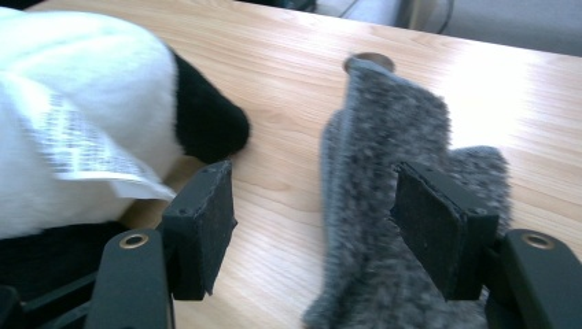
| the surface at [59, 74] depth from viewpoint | 120 millimetres |
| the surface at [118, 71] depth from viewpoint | 134 millimetres |
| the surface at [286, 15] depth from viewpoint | 381 millimetres |
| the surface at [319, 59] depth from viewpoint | 311 millimetres |
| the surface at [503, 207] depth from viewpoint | 174 millimetres |
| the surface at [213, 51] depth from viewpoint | 341 millimetres |
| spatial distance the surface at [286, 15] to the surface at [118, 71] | 298 millimetres |
